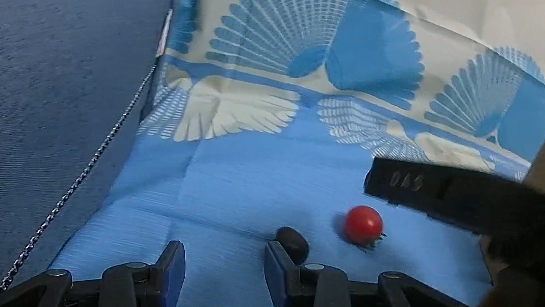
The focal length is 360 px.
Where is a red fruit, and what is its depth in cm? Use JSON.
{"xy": [362, 229], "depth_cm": 26.7}
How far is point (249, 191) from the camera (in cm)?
29.5
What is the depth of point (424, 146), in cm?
42.7
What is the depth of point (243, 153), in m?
0.34
